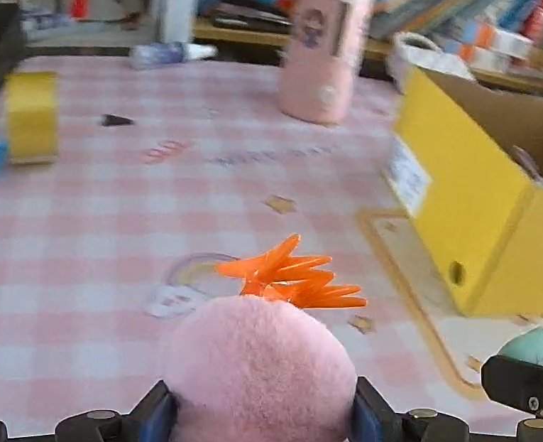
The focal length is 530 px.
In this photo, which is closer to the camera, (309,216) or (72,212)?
(72,212)

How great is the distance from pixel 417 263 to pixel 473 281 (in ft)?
0.21

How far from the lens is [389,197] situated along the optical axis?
501mm

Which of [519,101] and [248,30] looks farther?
[248,30]

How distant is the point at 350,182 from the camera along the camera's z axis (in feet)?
1.68

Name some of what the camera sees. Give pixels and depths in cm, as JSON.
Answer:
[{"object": "pink checked table", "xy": [122, 212], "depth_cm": 41.0}, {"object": "pink plush chick", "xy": [256, 398], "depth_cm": 11.5}]

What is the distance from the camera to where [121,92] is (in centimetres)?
60.2

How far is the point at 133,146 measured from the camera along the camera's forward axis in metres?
0.50

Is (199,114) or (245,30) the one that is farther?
(245,30)

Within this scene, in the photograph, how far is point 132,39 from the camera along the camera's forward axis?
2.548 feet

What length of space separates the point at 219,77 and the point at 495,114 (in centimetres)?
35.4

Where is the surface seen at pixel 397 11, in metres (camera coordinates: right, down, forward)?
(0.213, -0.357, 0.836)

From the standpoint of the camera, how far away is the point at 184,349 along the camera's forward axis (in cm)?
12.7

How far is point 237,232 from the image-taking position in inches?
16.25

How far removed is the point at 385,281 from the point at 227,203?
0.14 meters

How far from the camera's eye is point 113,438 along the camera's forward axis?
3.84 inches

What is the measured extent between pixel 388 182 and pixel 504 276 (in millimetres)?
194

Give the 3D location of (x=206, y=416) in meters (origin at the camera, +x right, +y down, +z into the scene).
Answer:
(-0.015, 0.045, 0.116)
